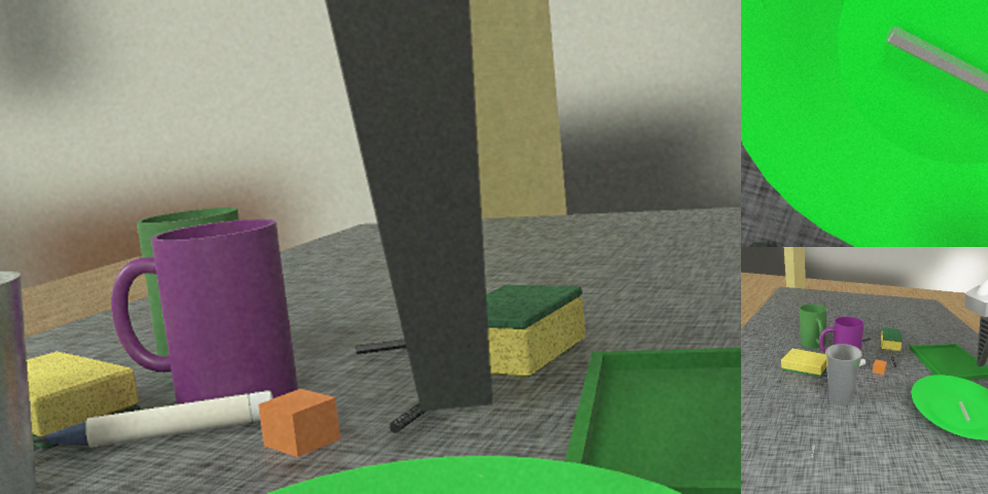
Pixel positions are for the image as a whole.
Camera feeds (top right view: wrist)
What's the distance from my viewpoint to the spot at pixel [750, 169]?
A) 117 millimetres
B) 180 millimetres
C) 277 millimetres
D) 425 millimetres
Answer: C) 277 millimetres
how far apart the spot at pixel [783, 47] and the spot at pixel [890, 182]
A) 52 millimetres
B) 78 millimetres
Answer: B) 78 millimetres
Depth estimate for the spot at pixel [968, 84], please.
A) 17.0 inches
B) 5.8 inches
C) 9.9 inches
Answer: C) 9.9 inches
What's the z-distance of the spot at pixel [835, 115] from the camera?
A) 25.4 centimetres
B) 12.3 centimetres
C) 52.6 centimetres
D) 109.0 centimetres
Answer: A) 25.4 centimetres
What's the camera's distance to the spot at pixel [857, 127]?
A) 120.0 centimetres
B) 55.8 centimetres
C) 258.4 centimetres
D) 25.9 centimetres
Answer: D) 25.9 centimetres
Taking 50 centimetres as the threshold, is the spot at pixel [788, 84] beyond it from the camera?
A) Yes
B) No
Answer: B) No
